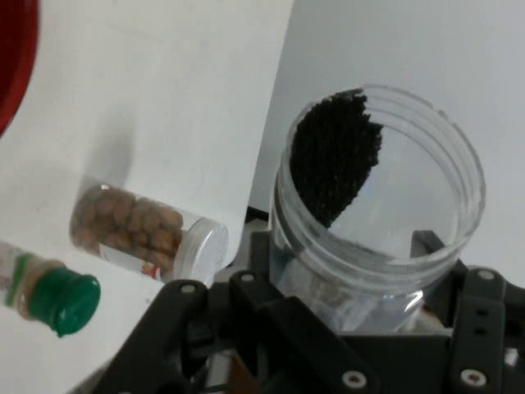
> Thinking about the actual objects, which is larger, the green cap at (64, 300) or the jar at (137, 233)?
jar
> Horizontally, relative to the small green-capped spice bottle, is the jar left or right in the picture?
right
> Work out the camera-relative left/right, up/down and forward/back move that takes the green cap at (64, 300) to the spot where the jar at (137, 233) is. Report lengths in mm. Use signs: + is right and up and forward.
(8, 28, 126)
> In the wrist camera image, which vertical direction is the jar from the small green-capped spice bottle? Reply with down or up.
up
